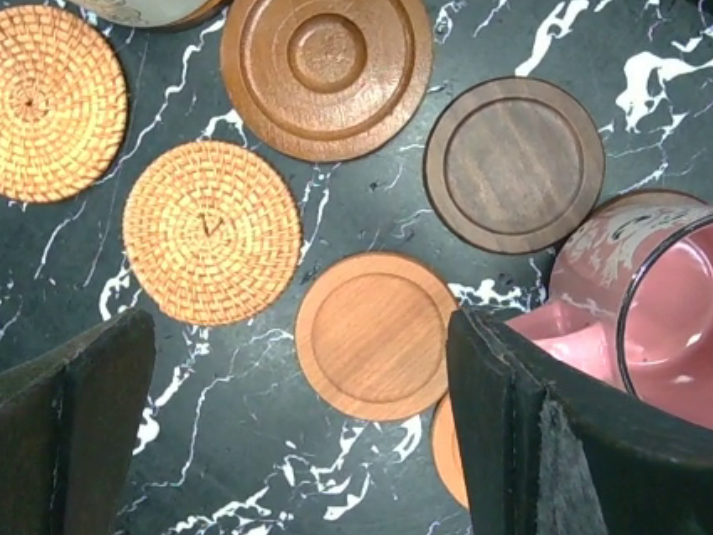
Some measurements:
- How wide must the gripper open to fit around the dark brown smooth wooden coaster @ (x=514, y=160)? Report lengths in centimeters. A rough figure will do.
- Maybe 9 centimeters.
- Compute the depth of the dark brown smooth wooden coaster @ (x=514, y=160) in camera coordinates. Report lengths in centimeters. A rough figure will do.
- Depth: 33 centimeters.
